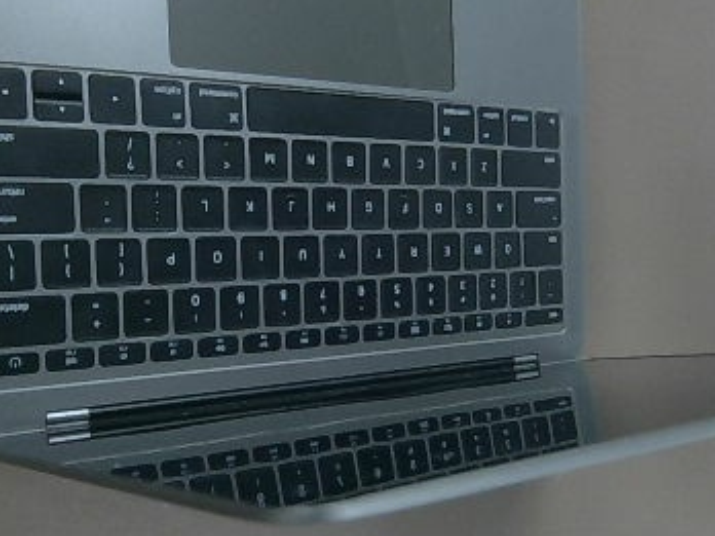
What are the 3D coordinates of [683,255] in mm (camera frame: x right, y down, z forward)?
(180, -6, 540)

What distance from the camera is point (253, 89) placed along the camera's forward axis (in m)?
0.363

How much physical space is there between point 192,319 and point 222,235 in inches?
1.33

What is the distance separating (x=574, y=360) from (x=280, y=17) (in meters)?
0.220

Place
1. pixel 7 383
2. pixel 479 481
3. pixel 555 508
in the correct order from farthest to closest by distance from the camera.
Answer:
pixel 555 508 > pixel 7 383 > pixel 479 481

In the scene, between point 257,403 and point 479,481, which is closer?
point 479,481

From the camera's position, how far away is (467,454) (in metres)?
0.173

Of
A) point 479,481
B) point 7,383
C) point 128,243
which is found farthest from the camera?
point 128,243

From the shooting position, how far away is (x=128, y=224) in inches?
13.13

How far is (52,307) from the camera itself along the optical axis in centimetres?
31.6

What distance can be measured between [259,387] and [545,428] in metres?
0.178

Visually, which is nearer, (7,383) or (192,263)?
(7,383)

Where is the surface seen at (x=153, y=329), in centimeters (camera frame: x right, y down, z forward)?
(-7.3, 2.2, 33.8)

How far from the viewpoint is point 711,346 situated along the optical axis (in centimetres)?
55.7

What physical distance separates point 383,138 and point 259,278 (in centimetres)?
8.3

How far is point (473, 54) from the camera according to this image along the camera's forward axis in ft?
1.418

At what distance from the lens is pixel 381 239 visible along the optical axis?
0.399 metres

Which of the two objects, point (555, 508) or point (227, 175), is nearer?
point (227, 175)

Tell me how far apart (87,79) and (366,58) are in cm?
12.1

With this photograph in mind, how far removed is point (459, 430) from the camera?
21.8 cm

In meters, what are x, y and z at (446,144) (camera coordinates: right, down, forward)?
(0.039, -0.054, 0.423)

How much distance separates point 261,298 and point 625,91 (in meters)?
0.251

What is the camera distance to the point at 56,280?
317mm
